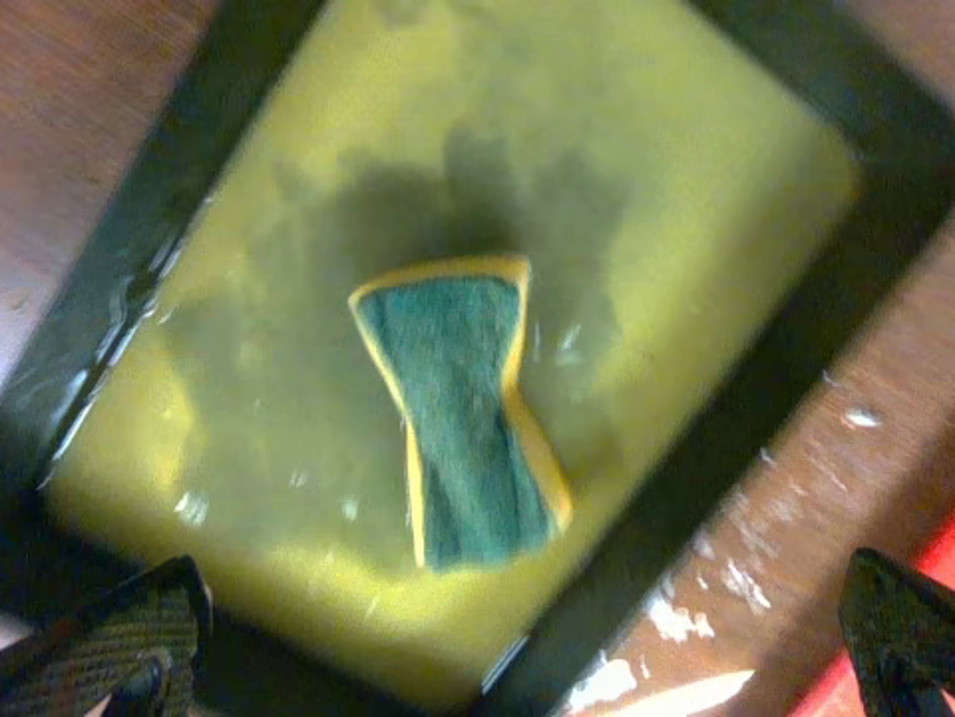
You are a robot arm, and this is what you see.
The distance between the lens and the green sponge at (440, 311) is 181 millimetres.
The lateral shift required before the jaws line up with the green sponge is 24 millimetres left.
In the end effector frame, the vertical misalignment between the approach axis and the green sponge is 5 millimetres up.
